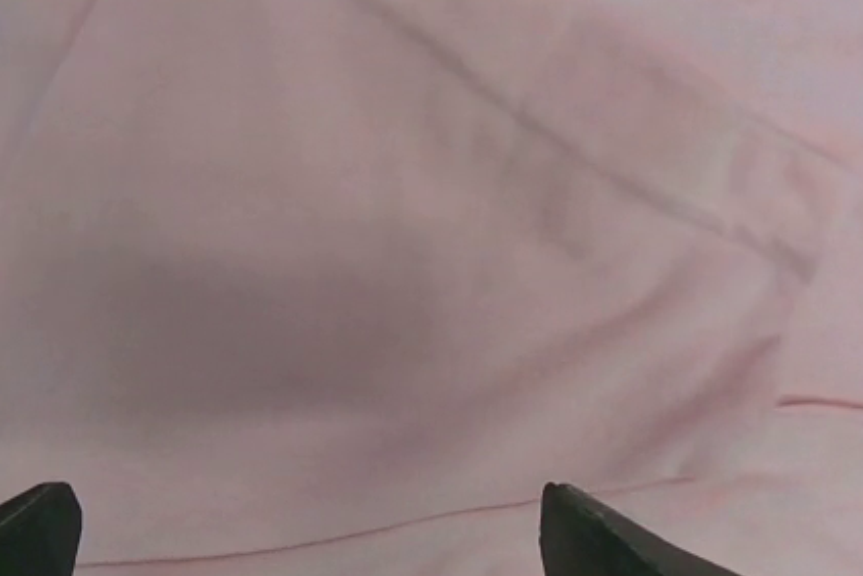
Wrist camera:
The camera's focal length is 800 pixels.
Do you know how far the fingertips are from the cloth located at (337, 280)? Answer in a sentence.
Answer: It measures 5.5 cm.
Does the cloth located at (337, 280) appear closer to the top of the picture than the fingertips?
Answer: Yes.
